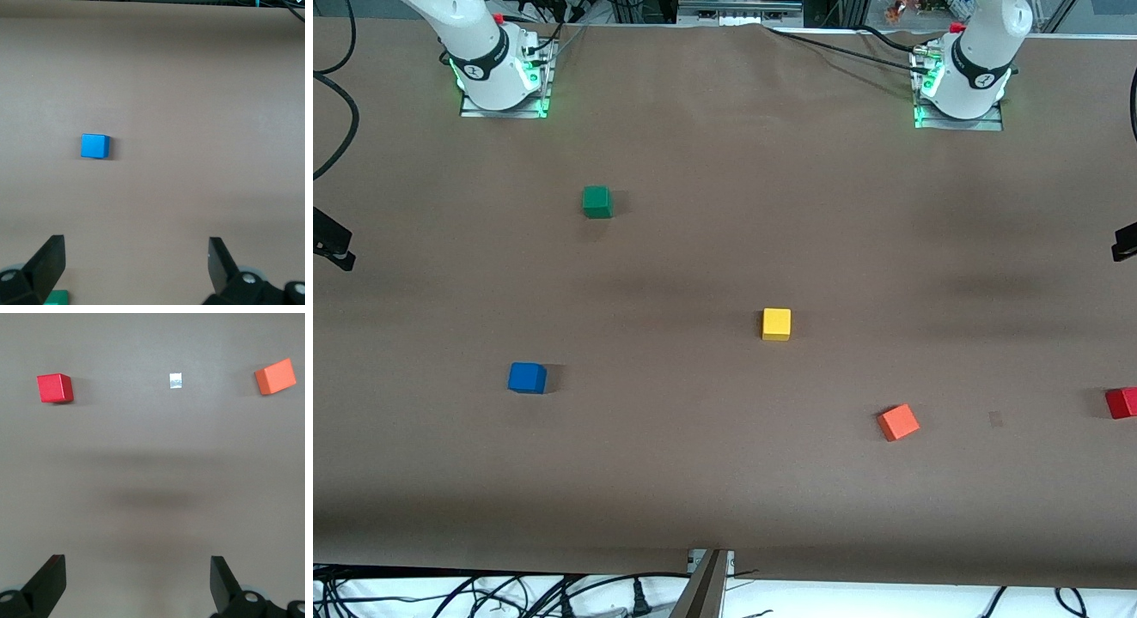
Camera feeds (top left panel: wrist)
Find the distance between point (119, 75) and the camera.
Around 56.1 cm.
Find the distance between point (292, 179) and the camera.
Around 55.5 cm.
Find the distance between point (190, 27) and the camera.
Around 55.2 cm.
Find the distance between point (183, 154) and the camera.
Around 56.2 cm.
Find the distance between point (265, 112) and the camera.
Around 55.3 cm.
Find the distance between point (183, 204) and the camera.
Around 56.5 cm.
